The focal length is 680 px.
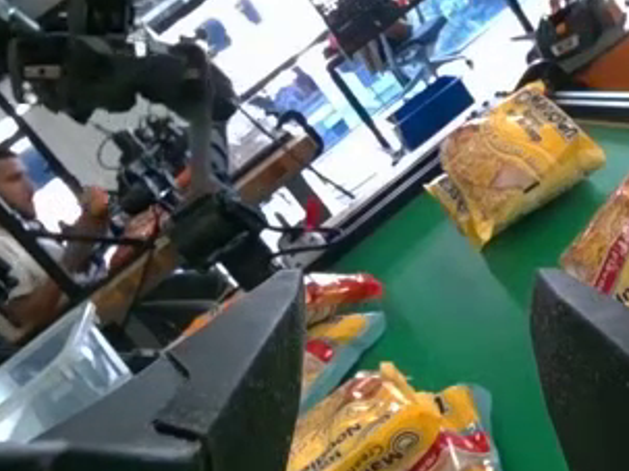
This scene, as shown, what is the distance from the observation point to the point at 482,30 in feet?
12.277

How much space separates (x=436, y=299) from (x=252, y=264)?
0.279 m

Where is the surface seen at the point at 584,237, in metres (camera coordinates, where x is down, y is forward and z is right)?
(0.001, 0.391, 0.160)

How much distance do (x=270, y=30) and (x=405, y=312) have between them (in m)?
3.617

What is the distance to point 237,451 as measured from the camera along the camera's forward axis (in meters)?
0.069

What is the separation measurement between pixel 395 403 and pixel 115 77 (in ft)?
1.333

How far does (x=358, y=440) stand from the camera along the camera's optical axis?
344 mm

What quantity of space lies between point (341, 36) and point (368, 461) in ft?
11.846

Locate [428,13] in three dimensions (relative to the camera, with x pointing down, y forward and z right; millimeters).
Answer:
(-1251, 3715, 645)

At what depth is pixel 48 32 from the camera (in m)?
0.583

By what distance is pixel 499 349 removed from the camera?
0.446m

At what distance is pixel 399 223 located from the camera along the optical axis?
80.2cm

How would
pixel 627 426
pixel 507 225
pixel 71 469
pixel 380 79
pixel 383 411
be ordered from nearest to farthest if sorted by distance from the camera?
pixel 71 469
pixel 627 426
pixel 383 411
pixel 507 225
pixel 380 79

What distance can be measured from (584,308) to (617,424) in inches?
0.62

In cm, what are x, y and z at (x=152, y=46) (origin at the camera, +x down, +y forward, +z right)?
(-17.5, 63.2, -14.9)

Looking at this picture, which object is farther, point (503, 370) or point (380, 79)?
point (380, 79)

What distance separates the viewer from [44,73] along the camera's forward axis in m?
0.579

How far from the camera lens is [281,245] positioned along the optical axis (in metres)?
0.872

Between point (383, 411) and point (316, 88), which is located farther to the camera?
point (316, 88)

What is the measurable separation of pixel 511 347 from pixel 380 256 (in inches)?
12.26

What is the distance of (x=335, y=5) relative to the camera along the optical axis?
3.725 m

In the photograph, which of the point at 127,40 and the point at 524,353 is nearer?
the point at 524,353

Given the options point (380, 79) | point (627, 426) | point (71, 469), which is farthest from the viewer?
point (380, 79)
